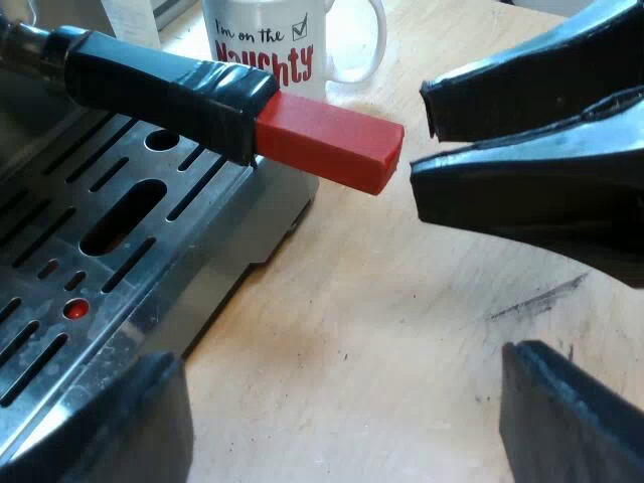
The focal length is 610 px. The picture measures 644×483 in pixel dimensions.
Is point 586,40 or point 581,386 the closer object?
point 581,386

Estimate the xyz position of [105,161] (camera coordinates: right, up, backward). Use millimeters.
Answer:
(-121, 51, -329)

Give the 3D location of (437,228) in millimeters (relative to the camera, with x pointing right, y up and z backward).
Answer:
(66, 17, -376)

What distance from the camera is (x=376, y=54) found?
0.44 meters

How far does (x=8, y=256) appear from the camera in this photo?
11.29 inches

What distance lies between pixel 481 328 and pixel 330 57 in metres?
0.23

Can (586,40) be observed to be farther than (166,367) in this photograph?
Yes

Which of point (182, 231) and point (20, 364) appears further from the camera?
point (182, 231)

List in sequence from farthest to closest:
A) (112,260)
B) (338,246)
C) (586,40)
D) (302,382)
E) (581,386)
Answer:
(338,246) → (302,382) → (112,260) → (586,40) → (581,386)

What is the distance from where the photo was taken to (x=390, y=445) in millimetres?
286

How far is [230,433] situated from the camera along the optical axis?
290 mm

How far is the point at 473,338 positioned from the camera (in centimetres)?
32.5

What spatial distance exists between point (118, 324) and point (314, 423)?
10.2 cm

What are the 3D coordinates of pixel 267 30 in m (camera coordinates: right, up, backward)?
(-0.039, 0.141, -0.382)

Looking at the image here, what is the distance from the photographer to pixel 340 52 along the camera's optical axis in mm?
503

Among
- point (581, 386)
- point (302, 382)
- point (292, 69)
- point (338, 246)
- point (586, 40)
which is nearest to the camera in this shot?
point (581, 386)

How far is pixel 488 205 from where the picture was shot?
0.586 feet

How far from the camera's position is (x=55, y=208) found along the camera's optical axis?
0.31 m

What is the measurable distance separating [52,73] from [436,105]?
0.14 meters

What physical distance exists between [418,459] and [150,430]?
208mm

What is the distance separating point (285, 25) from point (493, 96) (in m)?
0.21

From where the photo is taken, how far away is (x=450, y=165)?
179 millimetres

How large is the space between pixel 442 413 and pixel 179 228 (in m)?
0.16
